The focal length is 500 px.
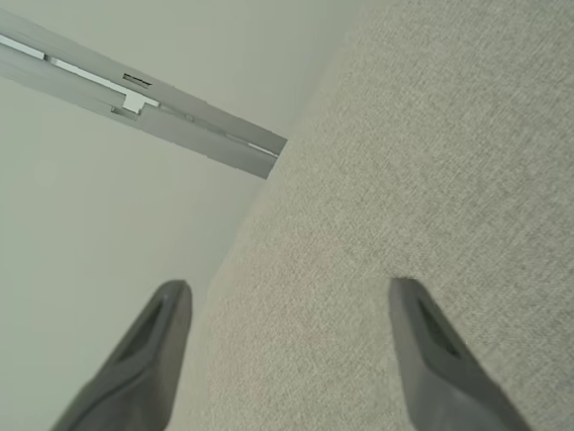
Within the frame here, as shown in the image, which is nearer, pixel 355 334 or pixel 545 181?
pixel 545 181

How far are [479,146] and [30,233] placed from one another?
2.445ft

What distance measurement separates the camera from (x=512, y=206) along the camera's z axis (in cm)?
18.3

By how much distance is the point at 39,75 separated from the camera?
65.5 cm

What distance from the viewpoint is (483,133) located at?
209mm

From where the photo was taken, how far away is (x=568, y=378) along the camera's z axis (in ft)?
0.472

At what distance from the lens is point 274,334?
30.5 cm

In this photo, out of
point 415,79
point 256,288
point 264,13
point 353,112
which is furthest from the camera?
point 264,13

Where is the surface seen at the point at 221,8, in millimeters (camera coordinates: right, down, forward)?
(-82, -264, 659)

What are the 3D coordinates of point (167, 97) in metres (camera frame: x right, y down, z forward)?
(-0.166, -0.164, 0.710)

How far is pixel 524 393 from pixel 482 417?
0.097 meters

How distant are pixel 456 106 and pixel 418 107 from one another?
0.028 meters

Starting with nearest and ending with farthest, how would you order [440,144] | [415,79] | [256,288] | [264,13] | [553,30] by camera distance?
[553,30]
[440,144]
[415,79]
[256,288]
[264,13]

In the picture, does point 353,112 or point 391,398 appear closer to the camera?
point 391,398

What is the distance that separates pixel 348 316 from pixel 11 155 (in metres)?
0.639

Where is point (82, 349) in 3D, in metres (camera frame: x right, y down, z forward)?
(-0.385, 0.255, 0.918)

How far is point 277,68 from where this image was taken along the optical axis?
0.713 meters

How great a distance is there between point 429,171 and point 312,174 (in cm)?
12.4

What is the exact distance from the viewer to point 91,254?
2.670 ft

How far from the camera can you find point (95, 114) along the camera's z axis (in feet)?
2.291

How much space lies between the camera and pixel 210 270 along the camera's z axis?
0.870 metres

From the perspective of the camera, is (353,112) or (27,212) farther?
(27,212)

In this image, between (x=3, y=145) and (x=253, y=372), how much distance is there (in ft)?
1.877
